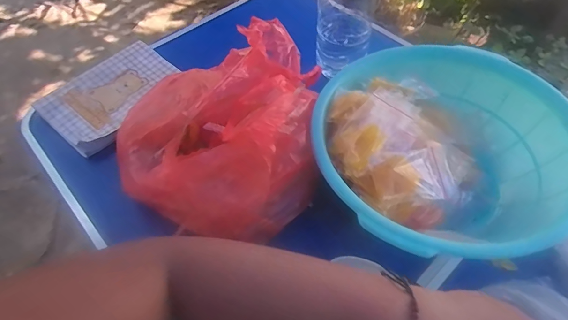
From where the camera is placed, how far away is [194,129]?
471mm

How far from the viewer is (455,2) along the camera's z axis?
1.74 m

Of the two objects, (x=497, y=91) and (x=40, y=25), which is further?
(x=40, y=25)

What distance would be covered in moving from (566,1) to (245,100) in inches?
62.95

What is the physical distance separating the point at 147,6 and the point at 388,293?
1.94m

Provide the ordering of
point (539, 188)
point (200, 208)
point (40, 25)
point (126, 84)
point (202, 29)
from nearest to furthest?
1. point (200, 208)
2. point (539, 188)
3. point (126, 84)
4. point (202, 29)
5. point (40, 25)

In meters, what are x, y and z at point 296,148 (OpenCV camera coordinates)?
(0.014, -0.013, 0.426)

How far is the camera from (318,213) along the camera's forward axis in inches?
19.20

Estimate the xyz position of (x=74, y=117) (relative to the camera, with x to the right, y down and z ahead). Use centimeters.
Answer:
(-31.8, -6.5, 56.5)

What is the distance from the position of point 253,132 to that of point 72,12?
1.91m

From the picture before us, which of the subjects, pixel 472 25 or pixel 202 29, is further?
pixel 472 25

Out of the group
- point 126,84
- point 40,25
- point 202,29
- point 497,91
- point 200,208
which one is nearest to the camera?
point 200,208

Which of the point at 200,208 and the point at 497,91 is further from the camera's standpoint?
the point at 497,91

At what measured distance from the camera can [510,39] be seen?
41.84 inches

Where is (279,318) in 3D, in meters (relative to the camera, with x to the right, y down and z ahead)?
(-0.003, 0.124, 0.291)

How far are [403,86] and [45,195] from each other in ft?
4.26

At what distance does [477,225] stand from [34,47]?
2.00 m

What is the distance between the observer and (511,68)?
485 mm

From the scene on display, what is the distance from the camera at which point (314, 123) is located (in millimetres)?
451

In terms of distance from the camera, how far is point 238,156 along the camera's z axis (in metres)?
0.40

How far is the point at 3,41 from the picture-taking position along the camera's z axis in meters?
1.69

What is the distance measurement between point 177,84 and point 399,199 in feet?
1.12

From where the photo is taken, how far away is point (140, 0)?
1870 millimetres
